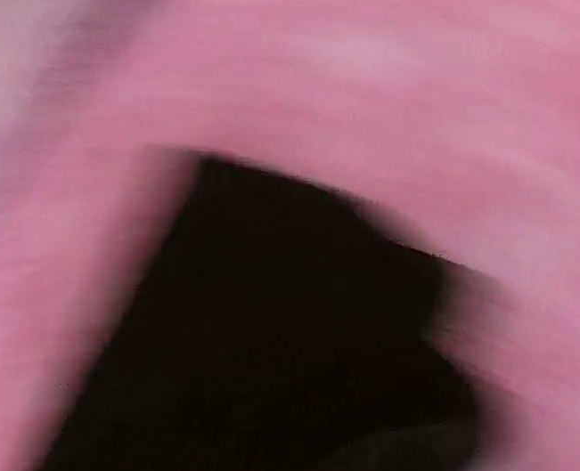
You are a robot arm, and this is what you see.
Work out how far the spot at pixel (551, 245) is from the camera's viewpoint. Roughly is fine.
around 28 cm

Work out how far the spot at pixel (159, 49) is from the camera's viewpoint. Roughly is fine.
around 57 cm

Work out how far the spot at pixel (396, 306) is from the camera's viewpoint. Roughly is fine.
around 30 cm

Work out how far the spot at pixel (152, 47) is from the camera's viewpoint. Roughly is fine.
around 58 cm

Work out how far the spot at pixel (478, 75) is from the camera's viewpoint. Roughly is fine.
around 34 cm

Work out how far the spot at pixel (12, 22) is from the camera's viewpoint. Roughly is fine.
around 60 cm

